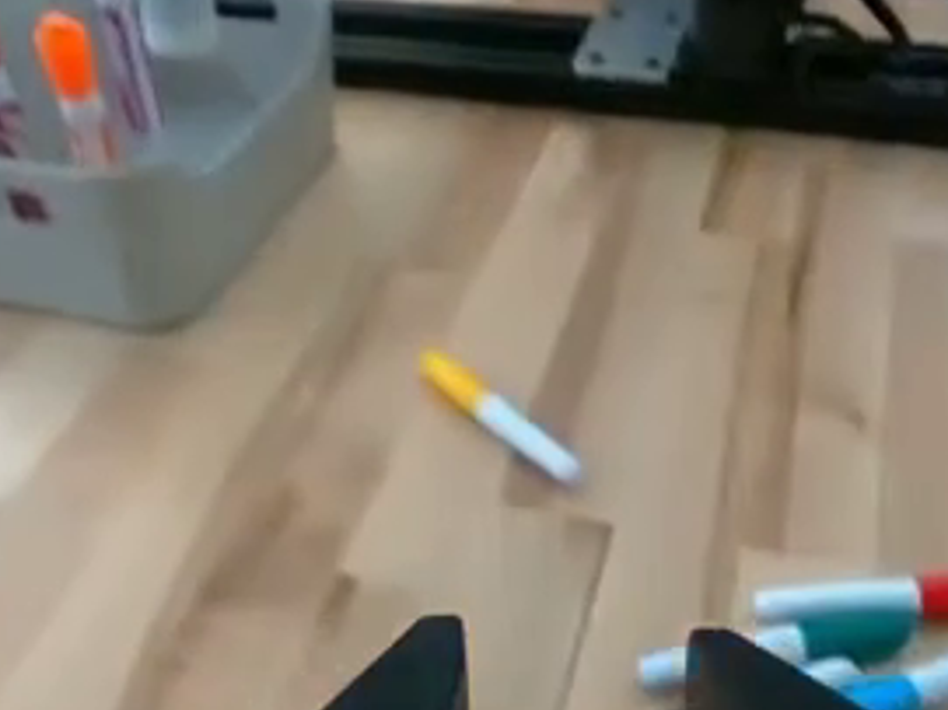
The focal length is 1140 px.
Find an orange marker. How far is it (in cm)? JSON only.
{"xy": [61, 33], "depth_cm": 41.7}
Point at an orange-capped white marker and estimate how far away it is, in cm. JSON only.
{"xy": [449, 375], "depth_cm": 44.4}
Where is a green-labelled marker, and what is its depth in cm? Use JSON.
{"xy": [869, 634], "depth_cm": 34.9}
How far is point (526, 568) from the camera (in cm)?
38.6
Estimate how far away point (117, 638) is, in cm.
37.3
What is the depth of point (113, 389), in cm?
46.0
